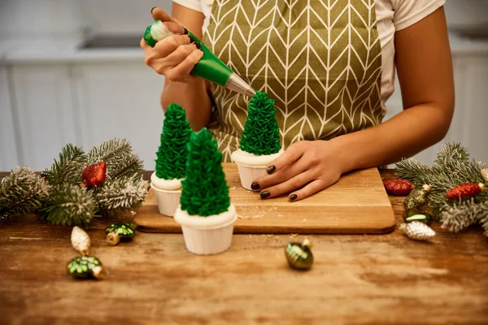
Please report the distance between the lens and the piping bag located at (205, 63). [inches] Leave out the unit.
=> 53.2
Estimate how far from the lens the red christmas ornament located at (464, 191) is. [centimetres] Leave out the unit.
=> 121.7
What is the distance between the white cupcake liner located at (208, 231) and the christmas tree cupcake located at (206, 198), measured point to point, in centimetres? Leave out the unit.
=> 4.6
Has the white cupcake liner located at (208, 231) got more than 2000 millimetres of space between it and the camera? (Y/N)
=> N
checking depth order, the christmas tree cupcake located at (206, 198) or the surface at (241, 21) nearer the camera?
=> christmas tree cupcake located at (206, 198)
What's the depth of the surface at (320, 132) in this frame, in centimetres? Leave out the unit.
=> 154.2
